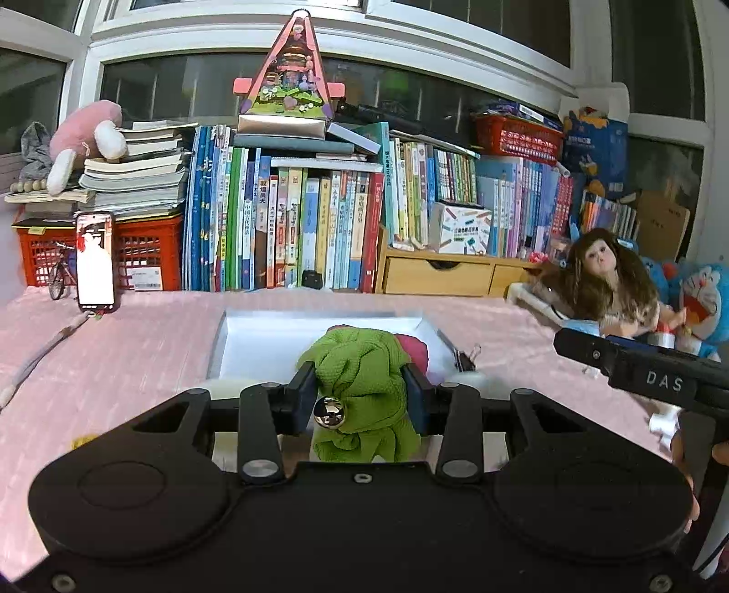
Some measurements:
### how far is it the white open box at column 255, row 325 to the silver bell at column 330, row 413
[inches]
13.8

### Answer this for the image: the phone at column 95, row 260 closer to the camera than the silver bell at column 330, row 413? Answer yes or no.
No.

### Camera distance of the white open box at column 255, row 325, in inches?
17.9

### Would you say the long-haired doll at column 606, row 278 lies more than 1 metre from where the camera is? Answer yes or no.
No.

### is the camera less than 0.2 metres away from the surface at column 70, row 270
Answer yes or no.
No.

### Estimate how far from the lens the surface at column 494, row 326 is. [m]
0.571

